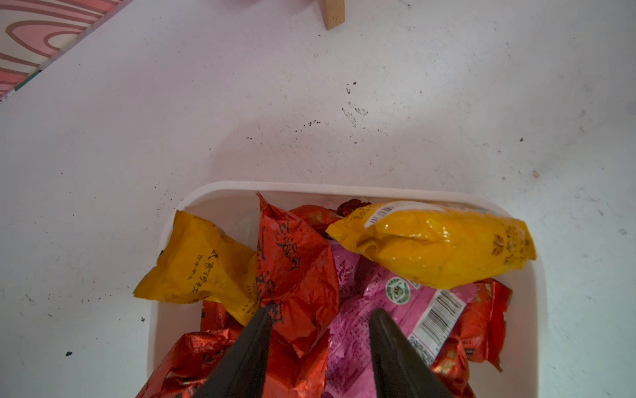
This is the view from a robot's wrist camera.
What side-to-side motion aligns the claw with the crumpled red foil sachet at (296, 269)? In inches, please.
Left: 0.5 in

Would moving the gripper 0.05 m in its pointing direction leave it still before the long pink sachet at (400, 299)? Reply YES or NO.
NO

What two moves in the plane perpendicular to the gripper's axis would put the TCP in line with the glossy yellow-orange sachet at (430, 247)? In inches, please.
Right: 2.0 in, up: 1.0 in

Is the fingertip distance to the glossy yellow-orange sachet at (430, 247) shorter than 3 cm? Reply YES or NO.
NO

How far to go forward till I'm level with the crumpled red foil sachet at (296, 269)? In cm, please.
3.1 cm

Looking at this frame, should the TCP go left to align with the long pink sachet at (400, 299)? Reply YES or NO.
NO

